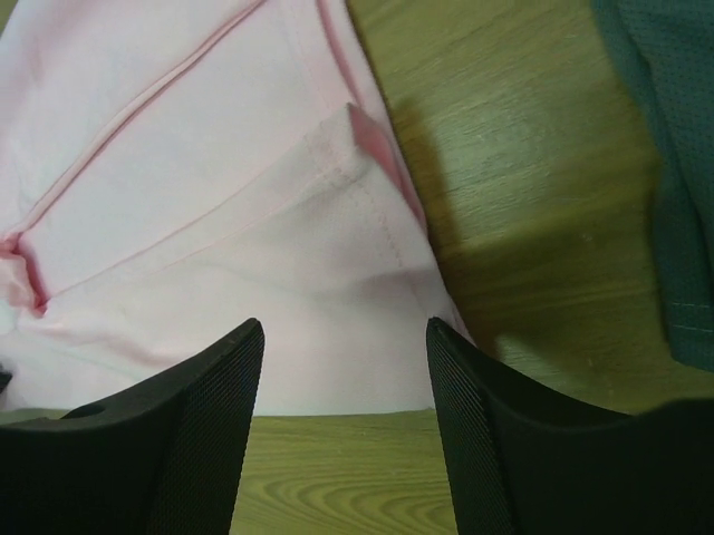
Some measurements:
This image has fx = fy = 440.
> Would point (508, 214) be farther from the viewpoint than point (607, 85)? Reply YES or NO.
YES
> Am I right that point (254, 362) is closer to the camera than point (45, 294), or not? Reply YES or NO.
YES
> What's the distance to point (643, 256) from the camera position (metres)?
roughly 0.119 meters
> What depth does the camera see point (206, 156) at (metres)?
roughly 0.205 meters
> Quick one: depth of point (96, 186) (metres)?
roughly 0.271 meters
